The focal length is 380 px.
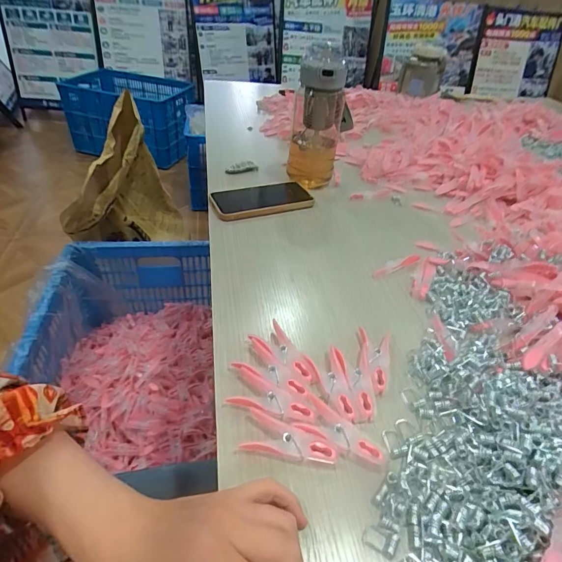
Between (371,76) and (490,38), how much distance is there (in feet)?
2.325

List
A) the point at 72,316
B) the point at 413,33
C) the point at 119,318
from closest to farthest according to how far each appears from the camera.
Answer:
1. the point at 72,316
2. the point at 119,318
3. the point at 413,33

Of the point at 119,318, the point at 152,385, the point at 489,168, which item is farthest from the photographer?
the point at 119,318

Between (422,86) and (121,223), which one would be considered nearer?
(422,86)

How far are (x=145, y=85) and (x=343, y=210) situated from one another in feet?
7.088

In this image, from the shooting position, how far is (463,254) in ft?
1.678

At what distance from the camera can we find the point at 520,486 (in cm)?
27.9

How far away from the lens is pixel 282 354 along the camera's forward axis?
0.366 m

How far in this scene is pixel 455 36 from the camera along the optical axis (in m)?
2.160

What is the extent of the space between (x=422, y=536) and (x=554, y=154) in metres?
0.971

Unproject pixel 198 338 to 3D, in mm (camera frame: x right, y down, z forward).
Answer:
(-234, 163, 1074)

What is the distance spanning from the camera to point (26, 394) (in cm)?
30.7

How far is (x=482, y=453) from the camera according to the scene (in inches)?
11.88

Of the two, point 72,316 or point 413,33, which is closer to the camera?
point 72,316

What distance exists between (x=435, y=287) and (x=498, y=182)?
0.303m

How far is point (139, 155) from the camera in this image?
1.307 meters

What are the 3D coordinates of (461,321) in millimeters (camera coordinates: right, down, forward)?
(203, 45, 425)

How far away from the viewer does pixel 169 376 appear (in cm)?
90.0

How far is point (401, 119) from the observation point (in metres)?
0.917

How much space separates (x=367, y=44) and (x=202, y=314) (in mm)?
2097

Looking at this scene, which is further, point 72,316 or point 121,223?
point 121,223

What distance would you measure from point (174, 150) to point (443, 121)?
1.642 metres

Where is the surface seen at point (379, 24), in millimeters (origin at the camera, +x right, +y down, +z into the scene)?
(571, -1484, 2186)
